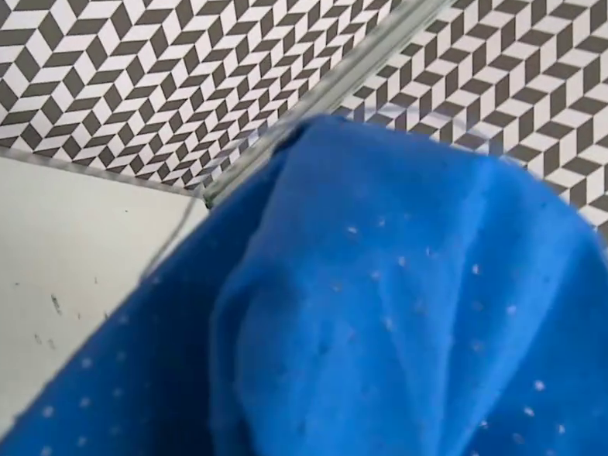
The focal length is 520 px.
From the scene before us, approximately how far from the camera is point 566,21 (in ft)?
2.164

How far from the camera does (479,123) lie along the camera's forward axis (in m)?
0.706

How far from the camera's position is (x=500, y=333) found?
8.6 cm

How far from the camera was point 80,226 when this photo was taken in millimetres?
580

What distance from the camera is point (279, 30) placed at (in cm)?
62.8

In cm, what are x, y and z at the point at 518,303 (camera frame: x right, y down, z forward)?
(3.4, 1.2, 8.8)

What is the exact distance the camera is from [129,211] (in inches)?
26.70

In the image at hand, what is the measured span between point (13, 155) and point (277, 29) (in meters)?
0.336

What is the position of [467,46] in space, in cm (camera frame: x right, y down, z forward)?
(20.9, -22.1, 70.8)

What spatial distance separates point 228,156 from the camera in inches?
31.55

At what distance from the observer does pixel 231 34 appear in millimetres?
589

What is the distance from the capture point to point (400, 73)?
745 mm

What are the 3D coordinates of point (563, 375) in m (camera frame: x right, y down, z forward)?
(0.043, 0.023, 0.093)

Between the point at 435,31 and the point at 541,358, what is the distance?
0.697m

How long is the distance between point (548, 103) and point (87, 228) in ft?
1.872

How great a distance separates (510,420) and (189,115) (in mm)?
628
